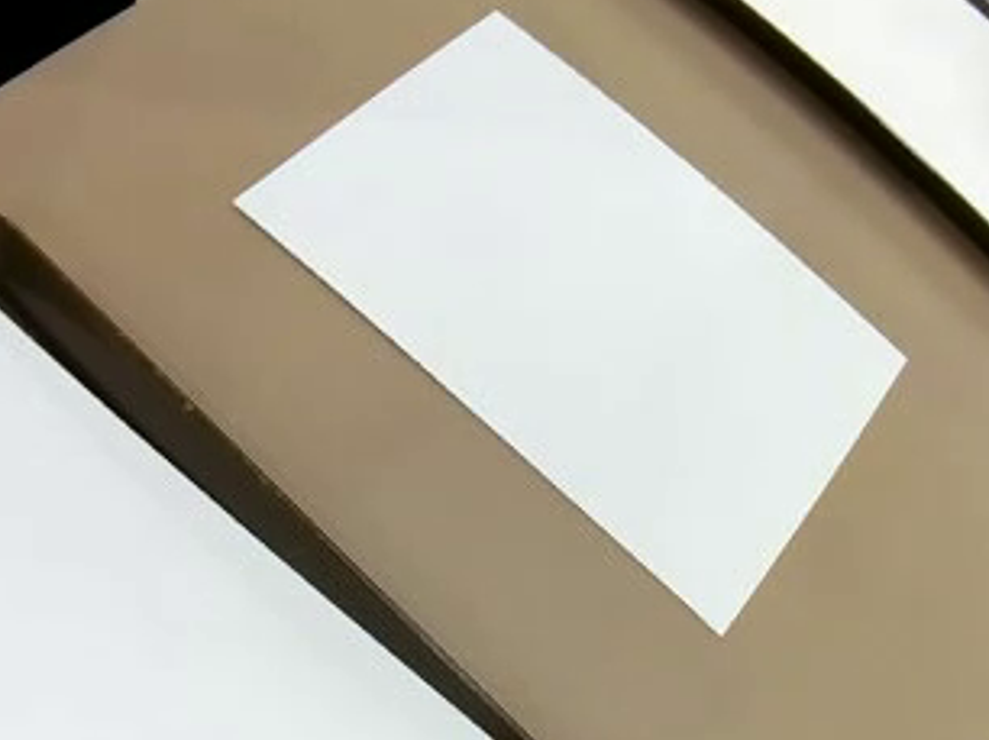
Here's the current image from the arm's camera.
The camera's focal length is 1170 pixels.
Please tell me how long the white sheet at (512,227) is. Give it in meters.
0.296 meters

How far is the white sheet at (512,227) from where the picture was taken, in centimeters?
55.3 centimeters

